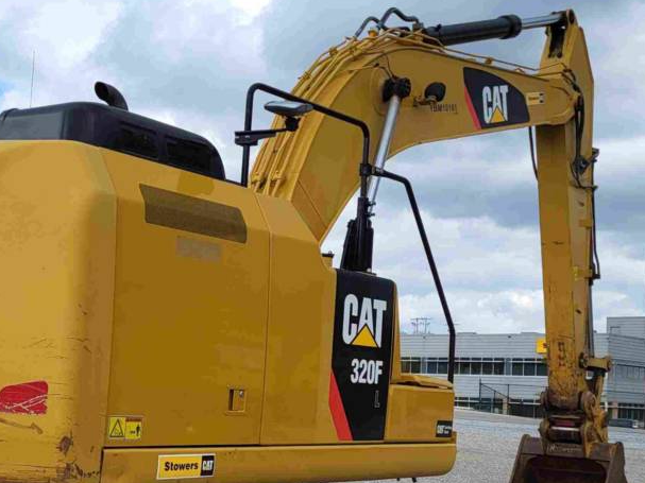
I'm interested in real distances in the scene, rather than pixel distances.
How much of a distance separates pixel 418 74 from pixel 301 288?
3.13 metres

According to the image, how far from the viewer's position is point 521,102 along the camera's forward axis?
906 centimetres

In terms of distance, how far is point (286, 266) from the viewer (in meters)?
5.21

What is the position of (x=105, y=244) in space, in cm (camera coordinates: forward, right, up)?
(422, -83, -1)

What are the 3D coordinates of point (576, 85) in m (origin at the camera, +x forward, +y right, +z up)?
(9.75, 2.13, 1.30)

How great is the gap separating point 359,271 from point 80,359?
2.25 meters

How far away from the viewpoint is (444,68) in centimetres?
826

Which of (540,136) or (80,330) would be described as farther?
(540,136)

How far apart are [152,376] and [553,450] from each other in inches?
230

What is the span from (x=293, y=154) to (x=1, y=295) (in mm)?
2669

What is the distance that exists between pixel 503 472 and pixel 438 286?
1210cm

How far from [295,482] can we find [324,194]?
6.47 feet

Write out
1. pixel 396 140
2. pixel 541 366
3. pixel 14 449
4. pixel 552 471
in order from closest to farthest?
pixel 14 449, pixel 396 140, pixel 552 471, pixel 541 366

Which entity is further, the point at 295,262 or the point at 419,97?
the point at 419,97

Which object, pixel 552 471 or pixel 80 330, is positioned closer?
pixel 80 330

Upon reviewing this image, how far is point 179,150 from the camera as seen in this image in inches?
201

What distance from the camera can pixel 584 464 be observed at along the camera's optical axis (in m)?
9.43

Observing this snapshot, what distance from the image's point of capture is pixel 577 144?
9.85 metres

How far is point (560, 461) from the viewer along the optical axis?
9498 millimetres

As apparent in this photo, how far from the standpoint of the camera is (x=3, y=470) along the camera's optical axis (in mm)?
4039

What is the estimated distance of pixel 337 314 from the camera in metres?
5.56

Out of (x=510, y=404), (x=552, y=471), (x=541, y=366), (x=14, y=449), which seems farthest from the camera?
(x=541, y=366)

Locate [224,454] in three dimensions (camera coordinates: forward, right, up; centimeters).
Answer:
(476, -42, -93)
